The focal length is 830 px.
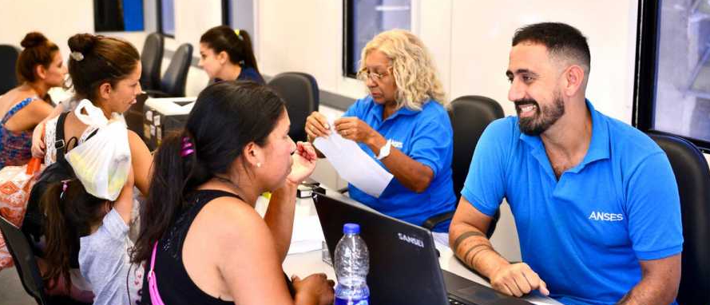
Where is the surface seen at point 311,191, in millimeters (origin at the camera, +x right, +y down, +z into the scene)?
(-153, 135, 2893)

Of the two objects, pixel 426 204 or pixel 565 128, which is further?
pixel 426 204

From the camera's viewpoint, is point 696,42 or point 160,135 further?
point 160,135

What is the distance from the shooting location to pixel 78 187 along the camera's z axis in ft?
7.86

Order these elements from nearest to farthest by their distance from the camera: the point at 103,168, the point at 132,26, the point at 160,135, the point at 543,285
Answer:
the point at 543,285 < the point at 103,168 < the point at 160,135 < the point at 132,26

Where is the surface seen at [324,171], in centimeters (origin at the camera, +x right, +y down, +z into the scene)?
(-19, 12, 514)

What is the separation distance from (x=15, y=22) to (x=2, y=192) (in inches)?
255

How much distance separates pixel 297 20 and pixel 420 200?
278 centimetres

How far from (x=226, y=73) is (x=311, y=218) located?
2278 millimetres

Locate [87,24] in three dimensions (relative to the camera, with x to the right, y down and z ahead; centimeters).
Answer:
(-290, -139, 898)

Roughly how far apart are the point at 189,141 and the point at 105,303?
0.85 m

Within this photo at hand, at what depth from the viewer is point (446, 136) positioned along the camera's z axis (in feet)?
9.90

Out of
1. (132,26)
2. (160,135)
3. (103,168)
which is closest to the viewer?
(103,168)

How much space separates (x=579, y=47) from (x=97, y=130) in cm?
141

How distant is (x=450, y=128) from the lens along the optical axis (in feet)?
10.0

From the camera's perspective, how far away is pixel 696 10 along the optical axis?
8.81ft

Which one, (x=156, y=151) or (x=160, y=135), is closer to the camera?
(x=156, y=151)

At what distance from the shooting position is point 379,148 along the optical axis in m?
2.91

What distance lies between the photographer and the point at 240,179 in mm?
1773

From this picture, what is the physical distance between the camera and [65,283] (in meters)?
2.52

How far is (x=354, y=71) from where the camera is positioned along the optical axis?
493 cm

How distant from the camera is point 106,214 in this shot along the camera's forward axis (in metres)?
2.42

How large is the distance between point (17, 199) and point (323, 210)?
1258 millimetres
